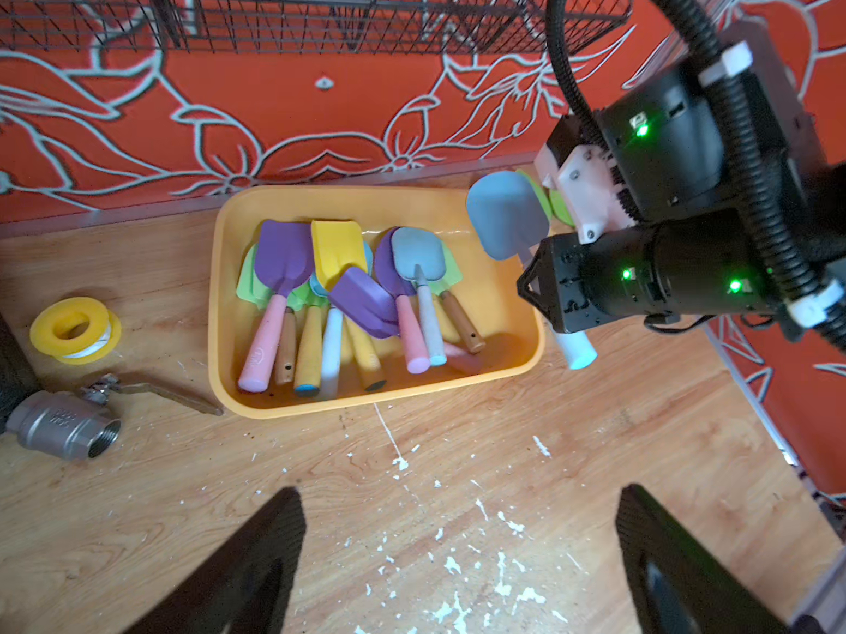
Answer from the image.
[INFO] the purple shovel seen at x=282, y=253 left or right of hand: left
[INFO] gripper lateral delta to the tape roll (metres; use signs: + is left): 0.36
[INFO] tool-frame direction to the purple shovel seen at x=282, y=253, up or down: down
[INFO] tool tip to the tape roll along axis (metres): 0.22
